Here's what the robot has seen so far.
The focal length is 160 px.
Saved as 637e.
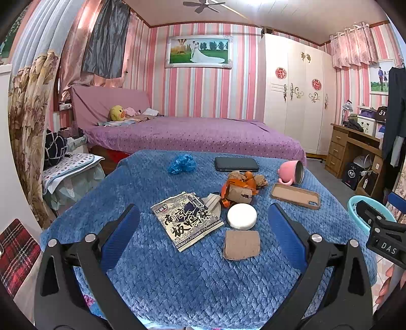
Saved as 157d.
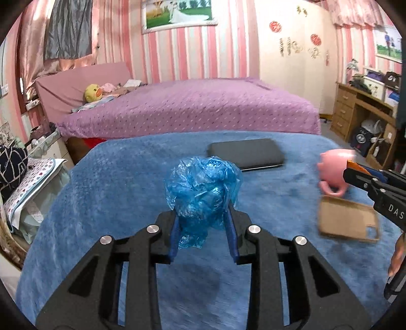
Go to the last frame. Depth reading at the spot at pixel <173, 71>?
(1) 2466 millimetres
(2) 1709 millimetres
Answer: (1)
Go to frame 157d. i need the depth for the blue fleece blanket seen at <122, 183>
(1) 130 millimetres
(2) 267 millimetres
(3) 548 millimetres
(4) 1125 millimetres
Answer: (2)
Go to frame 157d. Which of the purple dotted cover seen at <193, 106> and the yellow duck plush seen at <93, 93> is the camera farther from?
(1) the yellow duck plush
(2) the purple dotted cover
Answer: (1)
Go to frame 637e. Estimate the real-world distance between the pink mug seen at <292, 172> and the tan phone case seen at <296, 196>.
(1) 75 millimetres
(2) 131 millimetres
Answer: (1)
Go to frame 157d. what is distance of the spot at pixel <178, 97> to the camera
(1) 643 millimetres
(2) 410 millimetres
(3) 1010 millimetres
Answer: (3)
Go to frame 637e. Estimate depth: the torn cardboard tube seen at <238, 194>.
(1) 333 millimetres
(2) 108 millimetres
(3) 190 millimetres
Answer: (1)
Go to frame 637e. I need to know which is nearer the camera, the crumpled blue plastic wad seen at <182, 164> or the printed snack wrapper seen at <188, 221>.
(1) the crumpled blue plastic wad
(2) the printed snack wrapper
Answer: (2)
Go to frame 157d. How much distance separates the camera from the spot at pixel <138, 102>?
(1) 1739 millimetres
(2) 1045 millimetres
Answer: (2)
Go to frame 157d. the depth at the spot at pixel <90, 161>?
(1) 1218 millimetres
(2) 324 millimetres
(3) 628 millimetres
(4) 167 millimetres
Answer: (2)
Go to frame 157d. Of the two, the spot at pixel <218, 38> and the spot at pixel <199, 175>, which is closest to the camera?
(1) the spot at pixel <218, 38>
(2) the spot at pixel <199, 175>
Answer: (2)
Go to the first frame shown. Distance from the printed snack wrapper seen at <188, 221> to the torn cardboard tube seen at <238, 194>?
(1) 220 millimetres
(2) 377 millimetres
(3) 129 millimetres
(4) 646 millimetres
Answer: (3)
